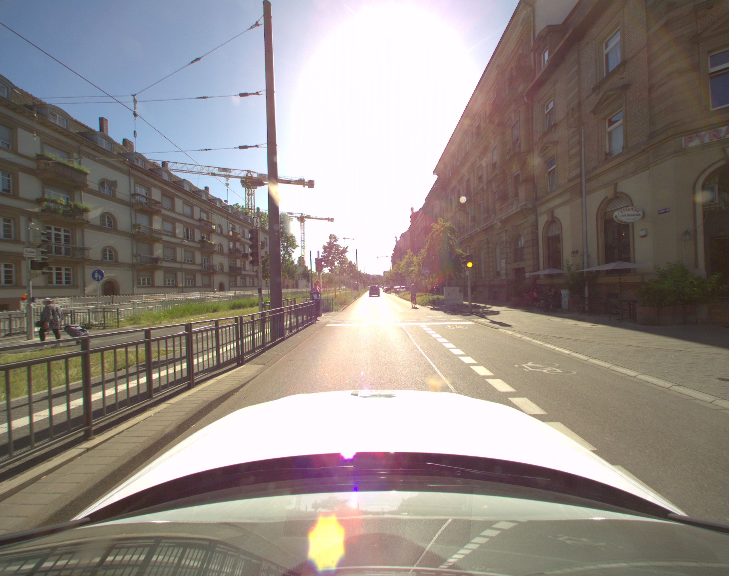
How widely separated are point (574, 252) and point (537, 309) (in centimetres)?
330

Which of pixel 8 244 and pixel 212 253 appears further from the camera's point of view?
pixel 212 253

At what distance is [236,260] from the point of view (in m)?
50.3

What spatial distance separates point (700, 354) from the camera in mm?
5584

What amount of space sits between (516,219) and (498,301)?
6.28 metres

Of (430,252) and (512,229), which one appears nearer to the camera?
(512,229)

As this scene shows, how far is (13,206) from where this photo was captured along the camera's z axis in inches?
759

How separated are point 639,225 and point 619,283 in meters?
2.36

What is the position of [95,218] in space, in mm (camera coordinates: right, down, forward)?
(-25015, -6060, 24888)

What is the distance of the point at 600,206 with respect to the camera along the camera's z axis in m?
12.4

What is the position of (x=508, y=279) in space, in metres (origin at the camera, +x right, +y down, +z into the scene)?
(10.71, -0.52, 21.06)

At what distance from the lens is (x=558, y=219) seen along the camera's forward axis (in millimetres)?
15229

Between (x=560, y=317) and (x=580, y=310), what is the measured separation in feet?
7.90

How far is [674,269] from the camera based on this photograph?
29.3 feet

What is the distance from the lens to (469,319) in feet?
40.6

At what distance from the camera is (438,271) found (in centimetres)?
2306

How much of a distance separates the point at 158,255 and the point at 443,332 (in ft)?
118

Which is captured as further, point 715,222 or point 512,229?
point 512,229

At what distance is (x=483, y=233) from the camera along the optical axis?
970 inches

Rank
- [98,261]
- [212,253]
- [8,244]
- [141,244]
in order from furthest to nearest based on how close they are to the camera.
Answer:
[212,253] → [141,244] → [98,261] → [8,244]

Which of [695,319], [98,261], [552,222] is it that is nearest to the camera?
[695,319]

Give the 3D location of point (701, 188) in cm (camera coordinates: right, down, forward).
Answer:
(1113, -323, 914)

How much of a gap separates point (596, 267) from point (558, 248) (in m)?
4.97
